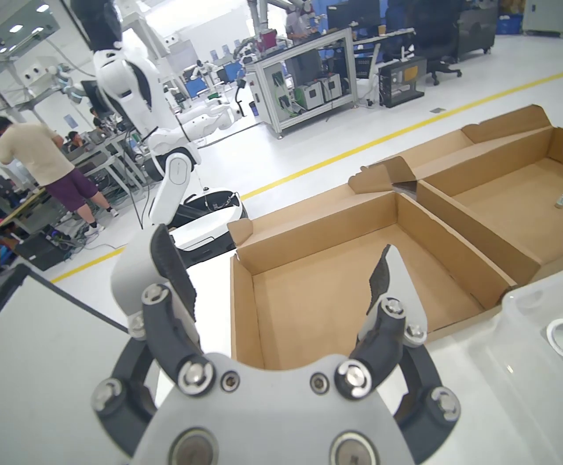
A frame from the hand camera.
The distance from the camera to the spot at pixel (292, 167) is 2.19 meters.
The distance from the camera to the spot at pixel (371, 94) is 2.84 meters.
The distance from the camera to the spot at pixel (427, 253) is 0.33 meters.
